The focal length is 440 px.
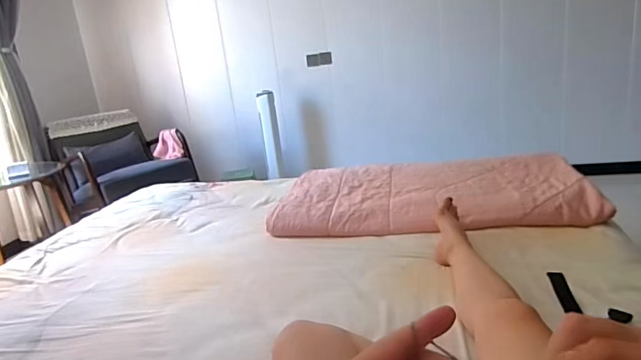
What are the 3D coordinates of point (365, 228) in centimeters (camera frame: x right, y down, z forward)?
(12.7, 13.8, 125.5)

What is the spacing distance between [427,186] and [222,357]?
82.8 centimetres

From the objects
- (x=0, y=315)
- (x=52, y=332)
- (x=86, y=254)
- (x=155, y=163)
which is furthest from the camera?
(x=155, y=163)

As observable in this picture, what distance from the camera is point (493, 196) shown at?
4.049 feet

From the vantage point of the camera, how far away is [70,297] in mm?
1095

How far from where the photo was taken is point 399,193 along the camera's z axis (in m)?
1.381

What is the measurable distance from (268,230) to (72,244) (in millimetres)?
657

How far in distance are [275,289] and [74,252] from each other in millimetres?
734

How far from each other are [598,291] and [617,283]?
0.046 metres

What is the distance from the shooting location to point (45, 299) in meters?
1.113

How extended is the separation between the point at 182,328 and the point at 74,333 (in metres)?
0.232

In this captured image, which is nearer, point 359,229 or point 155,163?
point 359,229

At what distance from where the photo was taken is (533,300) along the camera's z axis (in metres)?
0.880

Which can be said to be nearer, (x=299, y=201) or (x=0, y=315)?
(x=0, y=315)

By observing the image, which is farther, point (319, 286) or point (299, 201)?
point (299, 201)

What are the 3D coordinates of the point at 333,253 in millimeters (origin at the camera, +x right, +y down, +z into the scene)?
(34, 195, 1178)

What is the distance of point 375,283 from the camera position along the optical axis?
3.327 ft

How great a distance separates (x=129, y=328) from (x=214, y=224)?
0.534 m

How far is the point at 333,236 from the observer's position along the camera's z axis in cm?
126.7

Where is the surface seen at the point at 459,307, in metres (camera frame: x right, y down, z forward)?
(0.271, 0.249, 0.862)

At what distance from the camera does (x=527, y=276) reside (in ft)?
3.138

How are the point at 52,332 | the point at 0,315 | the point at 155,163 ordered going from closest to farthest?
the point at 52,332, the point at 0,315, the point at 155,163

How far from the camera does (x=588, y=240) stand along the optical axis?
1.058 m
